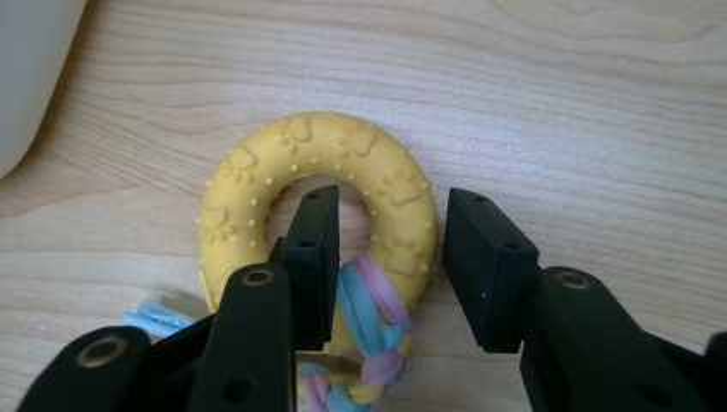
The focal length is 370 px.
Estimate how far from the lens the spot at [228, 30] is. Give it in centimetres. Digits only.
13.4

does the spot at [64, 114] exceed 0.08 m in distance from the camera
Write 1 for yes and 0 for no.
1

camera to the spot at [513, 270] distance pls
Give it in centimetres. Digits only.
6.8

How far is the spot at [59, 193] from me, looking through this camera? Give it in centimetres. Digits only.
13.0

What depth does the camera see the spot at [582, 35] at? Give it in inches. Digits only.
4.8

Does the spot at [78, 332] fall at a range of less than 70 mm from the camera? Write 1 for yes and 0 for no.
0

